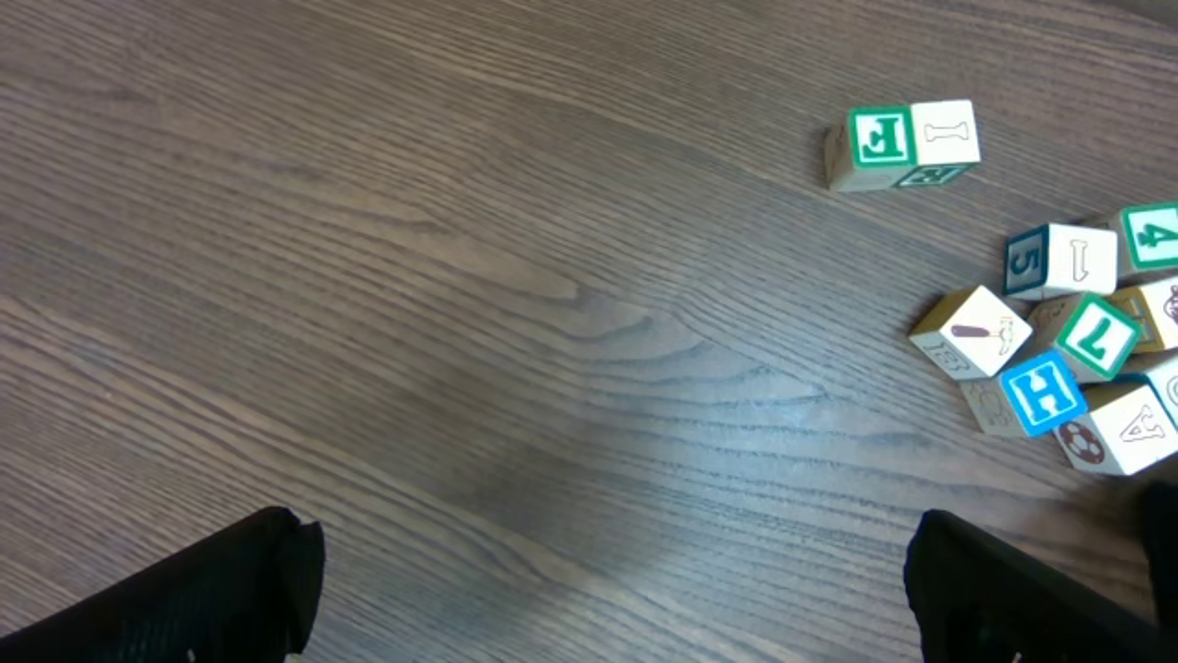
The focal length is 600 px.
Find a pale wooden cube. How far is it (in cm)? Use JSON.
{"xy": [970, 332], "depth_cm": 26.5}
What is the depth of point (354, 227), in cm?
30.8
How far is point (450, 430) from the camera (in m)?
0.29
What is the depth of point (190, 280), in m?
0.30
